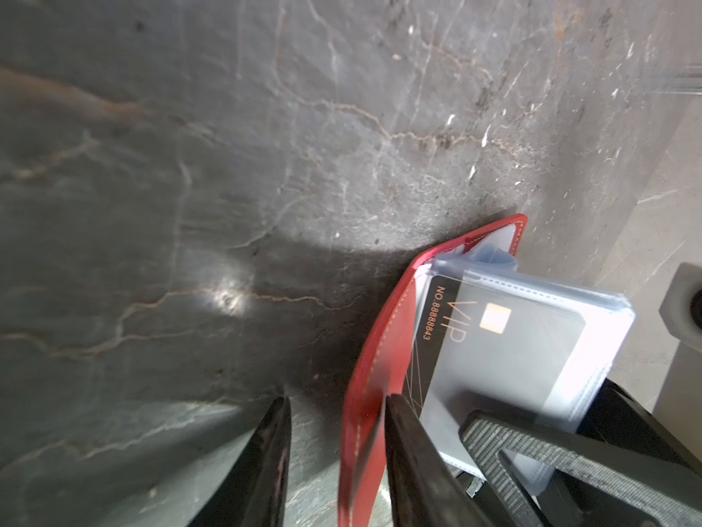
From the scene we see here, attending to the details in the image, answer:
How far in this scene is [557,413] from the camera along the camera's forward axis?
0.397 ft

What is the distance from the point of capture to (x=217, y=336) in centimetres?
7.3

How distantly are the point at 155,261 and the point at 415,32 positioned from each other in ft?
0.27

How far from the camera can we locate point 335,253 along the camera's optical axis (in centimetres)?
8.8

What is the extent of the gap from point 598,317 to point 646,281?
2.302 feet

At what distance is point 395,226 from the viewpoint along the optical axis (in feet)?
0.34

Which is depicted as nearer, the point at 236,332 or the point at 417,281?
the point at 236,332

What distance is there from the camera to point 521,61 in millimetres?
117

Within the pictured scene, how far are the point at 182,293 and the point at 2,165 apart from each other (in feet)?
0.11

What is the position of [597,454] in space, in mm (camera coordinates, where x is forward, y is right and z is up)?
(116, 91, -66)

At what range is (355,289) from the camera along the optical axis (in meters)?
0.10

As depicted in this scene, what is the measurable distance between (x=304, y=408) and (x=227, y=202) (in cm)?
7.7

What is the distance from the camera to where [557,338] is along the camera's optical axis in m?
0.11

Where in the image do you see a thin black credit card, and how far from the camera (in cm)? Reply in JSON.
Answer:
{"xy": [507, 347], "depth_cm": 12.0}

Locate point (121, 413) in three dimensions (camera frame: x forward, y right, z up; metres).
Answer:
(0.065, -0.051, -0.031)

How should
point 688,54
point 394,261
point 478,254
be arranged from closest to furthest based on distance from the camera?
point 394,261
point 478,254
point 688,54

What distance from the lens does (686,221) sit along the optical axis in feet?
1.92

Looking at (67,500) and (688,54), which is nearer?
(67,500)
